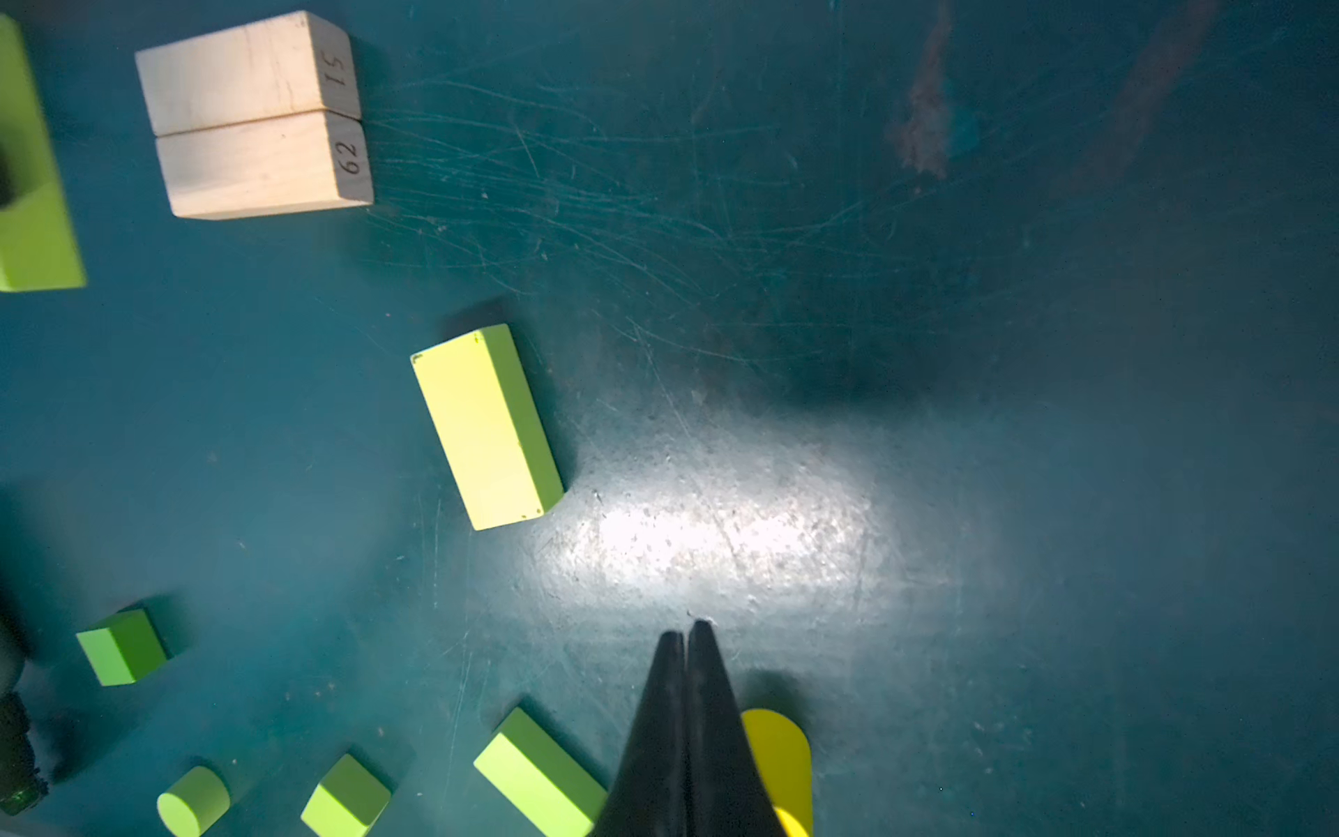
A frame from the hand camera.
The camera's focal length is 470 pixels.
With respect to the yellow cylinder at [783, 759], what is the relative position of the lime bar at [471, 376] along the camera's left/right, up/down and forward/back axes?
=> Left by 10.0 cm, then up by 11.5 cm, then back by 0.0 cm.
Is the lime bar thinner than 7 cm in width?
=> Yes.
